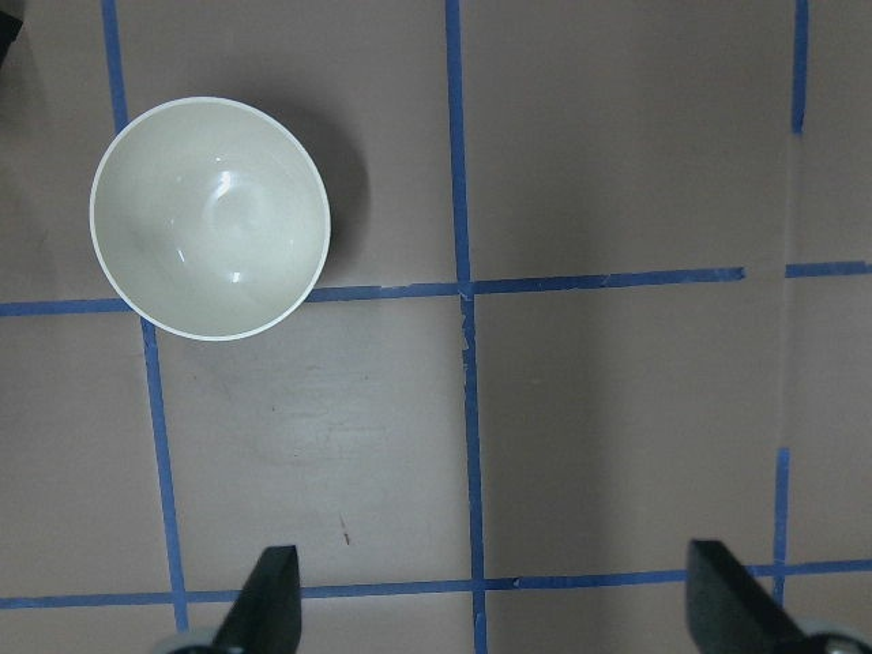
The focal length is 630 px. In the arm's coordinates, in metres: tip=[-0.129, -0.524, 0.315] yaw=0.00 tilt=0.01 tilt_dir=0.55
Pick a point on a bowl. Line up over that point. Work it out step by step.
Bowl: at (210, 211)
Spot straight below the gripper: (456, 359)
Error right in the picture ≈ -0.178 m
Error up in the picture ≈ 0.113 m
Picture right, in the arm's axes = (cos(yaw), sin(yaw)) = (cos(0.00), sin(0.00)) = (1.000, 0.000)
Picture up, in the arm's axes = (-sin(yaw), cos(yaw)) = (0.000, 1.000)
Move = error right * picture right + error up * picture up = -0.178 * (1.000, 0.000) + 0.113 * (0.000, 1.000) = (-0.178, 0.113) m
Target = tip + move = (-0.129, -0.524) + (-0.178, 0.113) = (-0.307, -0.411) m
Length of the move = sqrt((-0.178)^2 + 0.113^2) = 0.211 m
Lined up already (within 0.02 m)? 0.211 >= 0.02, so no
